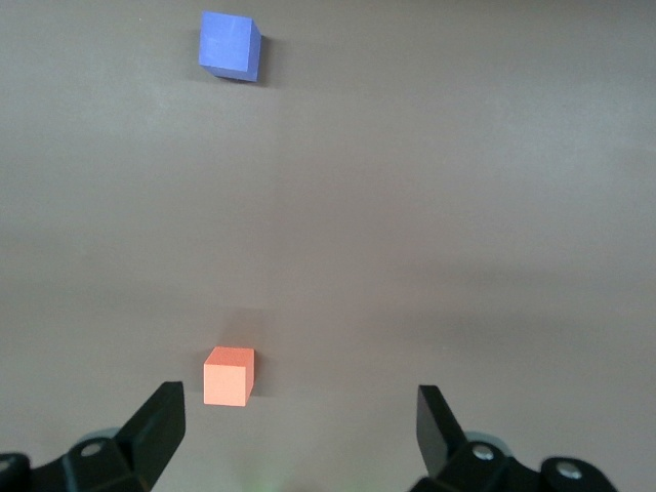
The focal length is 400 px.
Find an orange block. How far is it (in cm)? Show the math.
Location: (229, 377)
Opposite edges: (229, 346), (229, 405)
Span in the image = 405 - 346 = 59 px
Actual span ≈ 8.4 cm
Depth = focal length · actual span / span in the image = 400 · 8.4 / 59 = 56.9 cm
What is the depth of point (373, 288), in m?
0.59
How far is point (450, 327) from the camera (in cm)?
60.6
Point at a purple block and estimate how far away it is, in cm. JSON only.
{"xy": [229, 46], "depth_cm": 47.1}
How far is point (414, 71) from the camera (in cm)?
53.2
